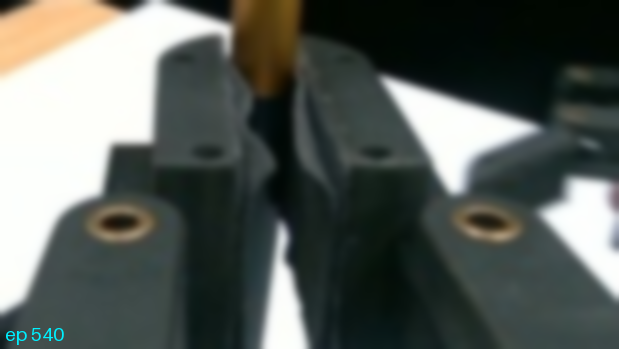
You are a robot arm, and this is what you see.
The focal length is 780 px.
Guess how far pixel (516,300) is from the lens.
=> Around 69 mm
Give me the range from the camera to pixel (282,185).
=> Around 115 mm
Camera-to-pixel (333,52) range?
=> Around 116 mm
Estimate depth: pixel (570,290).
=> Around 71 mm
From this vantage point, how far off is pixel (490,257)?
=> Around 75 mm
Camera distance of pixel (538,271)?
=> Around 73 mm
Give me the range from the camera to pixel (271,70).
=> Around 110 mm
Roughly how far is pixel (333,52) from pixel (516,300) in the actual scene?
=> Around 57 mm
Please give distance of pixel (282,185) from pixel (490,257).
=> Around 46 mm
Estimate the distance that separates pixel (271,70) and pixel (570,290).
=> Around 54 mm
